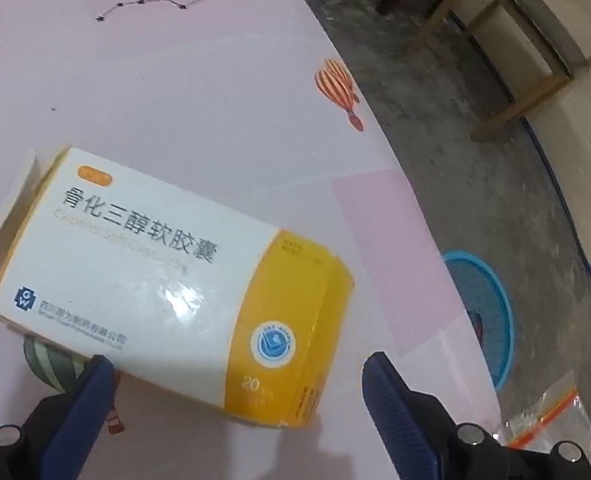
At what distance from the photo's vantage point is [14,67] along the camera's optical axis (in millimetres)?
158

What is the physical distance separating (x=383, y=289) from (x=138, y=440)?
0.140m

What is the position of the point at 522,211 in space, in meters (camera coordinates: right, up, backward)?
(0.727, 0.099, -1.065)

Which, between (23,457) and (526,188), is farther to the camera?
(526,188)

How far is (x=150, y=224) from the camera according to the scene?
5.39 inches

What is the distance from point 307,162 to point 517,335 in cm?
97.2

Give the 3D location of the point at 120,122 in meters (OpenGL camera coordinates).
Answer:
(-0.086, 0.061, -0.172)

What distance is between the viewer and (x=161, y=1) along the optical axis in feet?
0.685

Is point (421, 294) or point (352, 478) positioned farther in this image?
point (421, 294)

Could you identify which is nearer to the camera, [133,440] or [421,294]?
[133,440]

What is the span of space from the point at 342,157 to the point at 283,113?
1.65 inches

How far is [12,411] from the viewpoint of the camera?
11.3 cm

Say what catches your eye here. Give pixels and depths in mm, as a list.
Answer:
- yellow-and-white medicine box (170, 276): 134 mm

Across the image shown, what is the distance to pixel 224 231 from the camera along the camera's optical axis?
0.481 ft

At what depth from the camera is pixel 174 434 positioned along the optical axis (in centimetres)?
13.8

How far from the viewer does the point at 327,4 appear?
1024mm

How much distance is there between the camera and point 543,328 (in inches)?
37.82

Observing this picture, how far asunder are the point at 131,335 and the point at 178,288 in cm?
2.4
